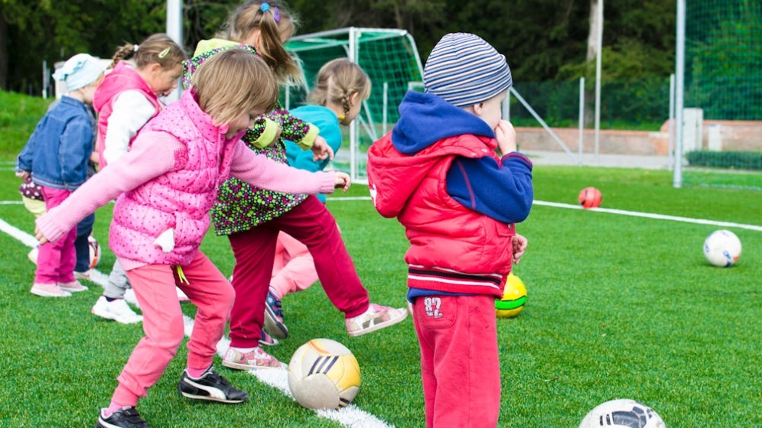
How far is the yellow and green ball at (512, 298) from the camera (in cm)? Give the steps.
Opposite edges: (518, 276), (499, 317)
Real size ≈ 28.4 cm
Size in the image = sqrt((518 - 499)^2 + (317 - 276)^2) = 45 px
Focal length ≈ 930 px
Distance = focal length * real size / size in the image = 930 * 28.4 / 45 = 586.9 cm
